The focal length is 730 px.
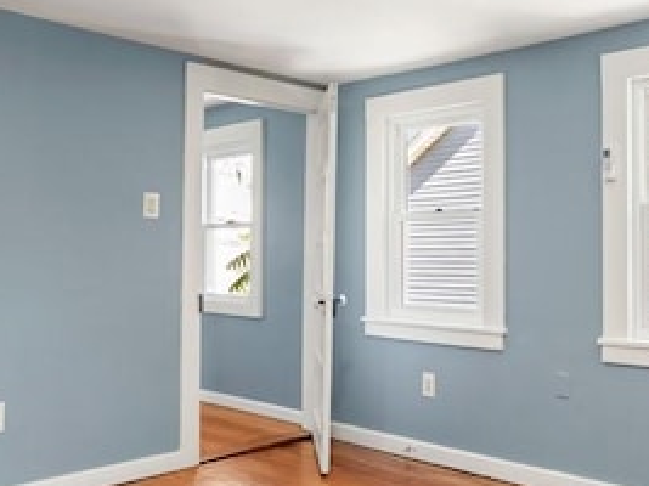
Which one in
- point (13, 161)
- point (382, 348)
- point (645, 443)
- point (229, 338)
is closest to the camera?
point (645, 443)

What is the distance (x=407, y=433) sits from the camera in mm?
4235

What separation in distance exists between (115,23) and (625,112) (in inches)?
96.1

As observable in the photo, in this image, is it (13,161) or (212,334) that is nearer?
(13,161)

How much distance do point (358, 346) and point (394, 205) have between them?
91 cm

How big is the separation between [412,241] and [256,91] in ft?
4.13

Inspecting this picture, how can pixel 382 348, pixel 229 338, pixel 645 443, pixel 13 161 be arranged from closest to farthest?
pixel 645 443, pixel 13 161, pixel 382 348, pixel 229 338

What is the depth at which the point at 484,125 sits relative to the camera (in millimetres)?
3833

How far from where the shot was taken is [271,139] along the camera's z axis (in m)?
5.36

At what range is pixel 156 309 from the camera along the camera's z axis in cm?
407

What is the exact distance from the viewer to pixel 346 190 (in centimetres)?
466

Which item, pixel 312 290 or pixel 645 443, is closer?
pixel 645 443

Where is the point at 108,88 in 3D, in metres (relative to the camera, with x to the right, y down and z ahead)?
(-1.05, -0.77, 3.93)

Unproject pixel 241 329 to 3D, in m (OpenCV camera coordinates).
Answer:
(-0.57, 0.64, 5.57)

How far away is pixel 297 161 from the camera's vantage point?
5.13m

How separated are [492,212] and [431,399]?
45.0 inches

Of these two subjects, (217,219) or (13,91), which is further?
(217,219)

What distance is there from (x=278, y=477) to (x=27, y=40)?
2450mm

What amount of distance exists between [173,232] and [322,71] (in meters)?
1.29

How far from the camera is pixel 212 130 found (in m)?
5.87

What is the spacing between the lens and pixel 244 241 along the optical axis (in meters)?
5.73

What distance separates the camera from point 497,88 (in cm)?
376

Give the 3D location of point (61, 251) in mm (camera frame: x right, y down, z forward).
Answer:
(-1221, 46, 3776)
